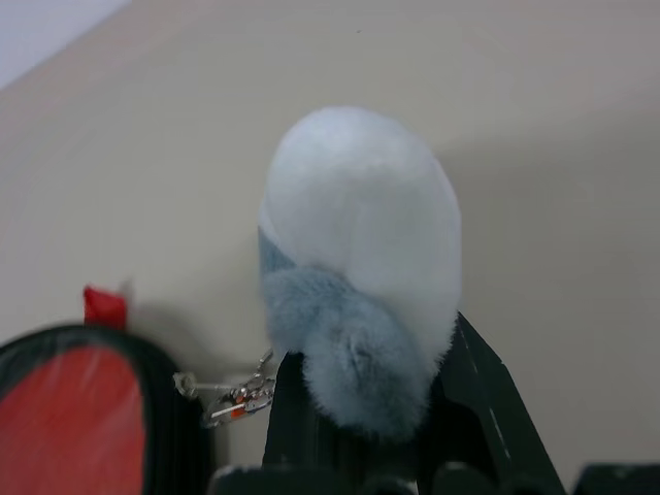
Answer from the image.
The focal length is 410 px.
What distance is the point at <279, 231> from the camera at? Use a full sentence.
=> Seen from the camera, the point at <279, 231> lies at a depth of 73 millimeters.
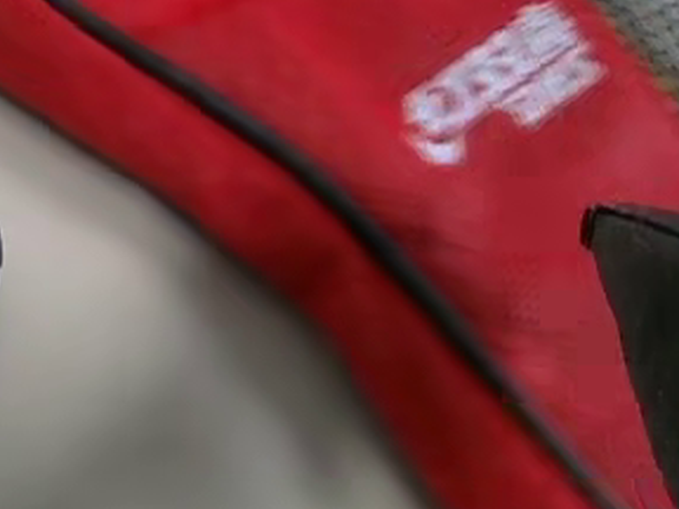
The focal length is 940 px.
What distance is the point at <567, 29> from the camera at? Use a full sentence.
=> Seen from the camera, the point at <567, 29> lies at a depth of 175 millimeters.
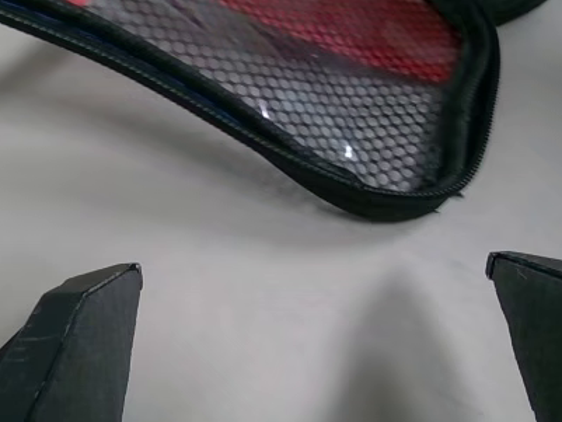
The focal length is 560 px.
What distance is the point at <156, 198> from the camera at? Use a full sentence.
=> Seen from the camera, the point at <156, 198> lies at a depth of 134 millimeters.
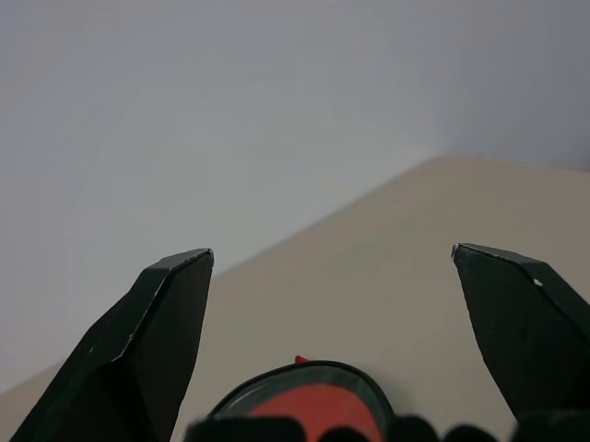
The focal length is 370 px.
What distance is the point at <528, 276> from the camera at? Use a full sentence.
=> Seen from the camera, the point at <528, 276> lies at a depth of 73 millimeters.
